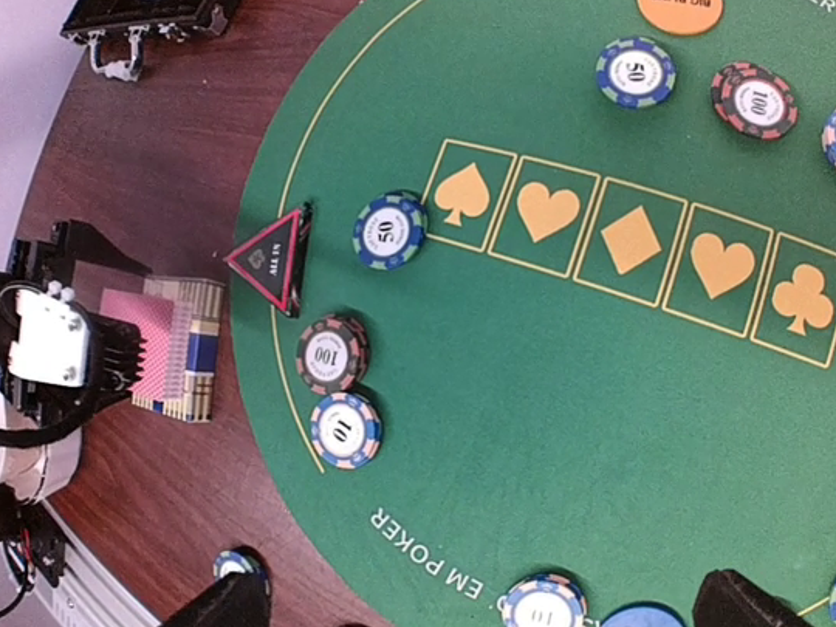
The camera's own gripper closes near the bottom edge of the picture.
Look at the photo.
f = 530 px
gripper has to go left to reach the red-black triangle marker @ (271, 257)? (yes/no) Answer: yes
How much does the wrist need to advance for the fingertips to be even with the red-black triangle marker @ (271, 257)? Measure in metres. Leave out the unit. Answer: 0.221
